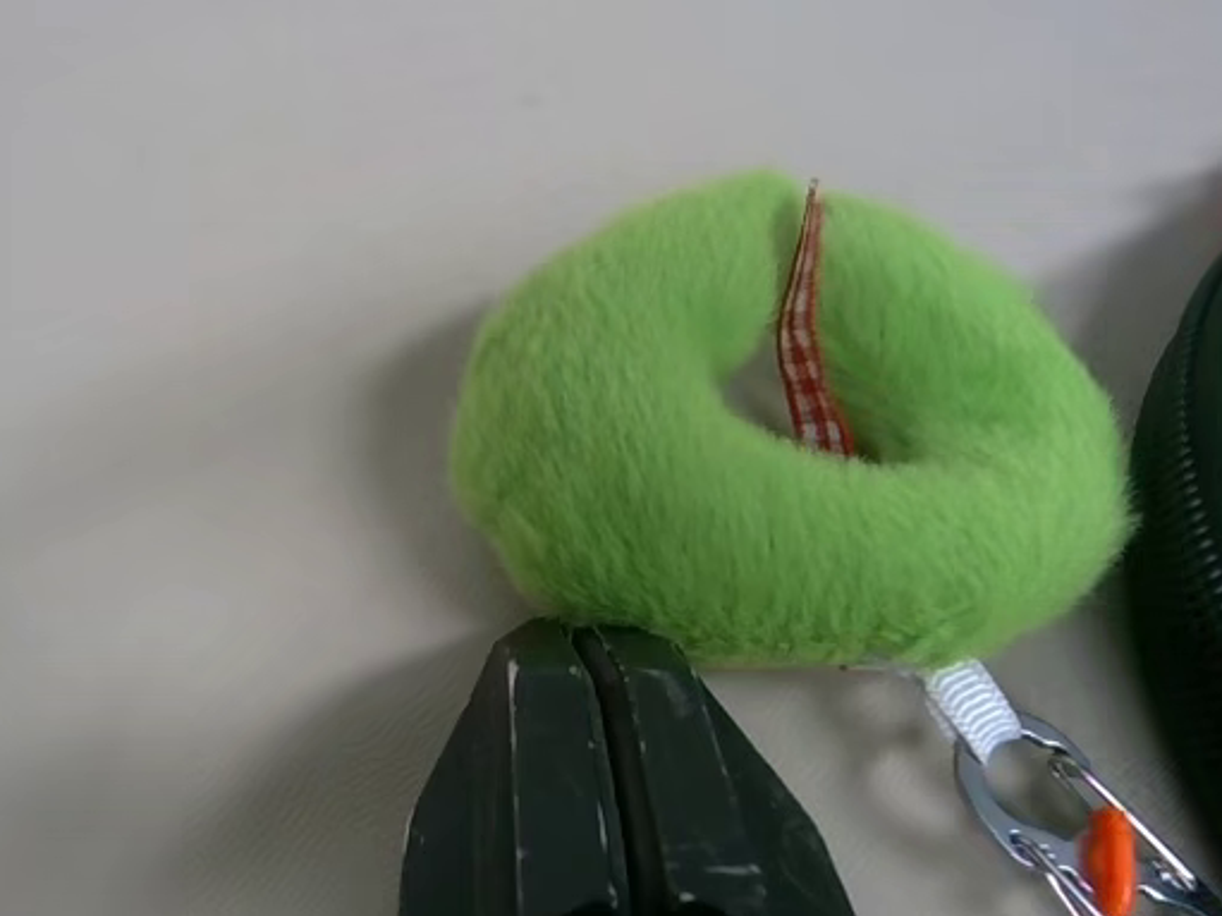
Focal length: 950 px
The width of the green plush charm at pixel x=634, y=505 is 6.6cm.
In this image, the depth of the green plush charm at pixel x=634, y=505 is roughly 8.4cm.
